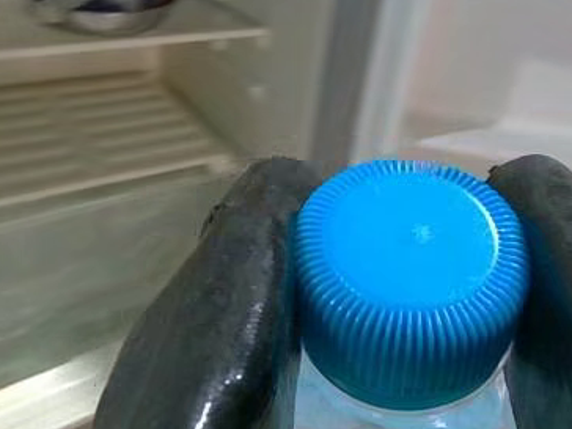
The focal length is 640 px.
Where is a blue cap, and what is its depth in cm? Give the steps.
Location: (412, 255)
Opposite edges: (411, 162), (411, 409)
Size in the image = 409 − 162 = 247 px
Physical size ≈ 3.1 cm
Distance from the camera = focal length × physical size ÷ size in the image = 640 × 3.1 ÷ 247 = 8.0 cm
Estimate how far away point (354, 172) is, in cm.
8.5
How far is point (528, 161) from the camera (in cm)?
8.7
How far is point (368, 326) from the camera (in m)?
0.070
